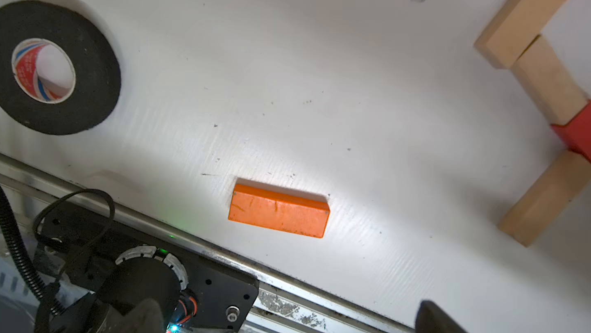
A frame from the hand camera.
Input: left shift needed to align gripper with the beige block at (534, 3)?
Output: nope
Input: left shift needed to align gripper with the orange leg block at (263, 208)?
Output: yep
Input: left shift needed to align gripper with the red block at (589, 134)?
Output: nope
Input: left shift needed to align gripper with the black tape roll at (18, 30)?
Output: yep
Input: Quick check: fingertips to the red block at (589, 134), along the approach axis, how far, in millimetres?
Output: 155 millimetres
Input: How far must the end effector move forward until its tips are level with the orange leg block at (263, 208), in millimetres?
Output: 134 millimetres
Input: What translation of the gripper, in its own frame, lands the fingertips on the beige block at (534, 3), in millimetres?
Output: 183 millimetres right, 94 millimetres up, 168 millimetres forward
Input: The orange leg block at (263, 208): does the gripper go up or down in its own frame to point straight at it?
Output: down
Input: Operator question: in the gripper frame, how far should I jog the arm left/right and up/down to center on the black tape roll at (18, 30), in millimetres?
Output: 183 millimetres left, 78 millimetres up
